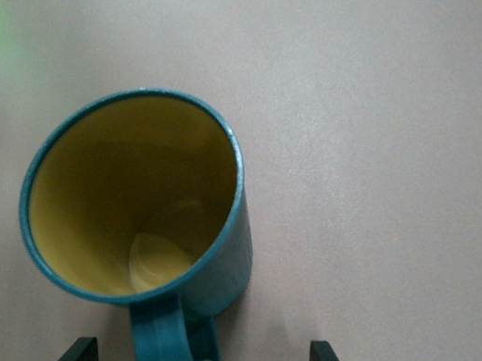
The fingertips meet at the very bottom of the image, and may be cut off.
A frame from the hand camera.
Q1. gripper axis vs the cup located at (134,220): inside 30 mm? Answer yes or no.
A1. no

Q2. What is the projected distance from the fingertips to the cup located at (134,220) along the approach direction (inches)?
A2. roughly 2.1 in

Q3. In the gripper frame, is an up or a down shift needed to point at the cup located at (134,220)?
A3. up

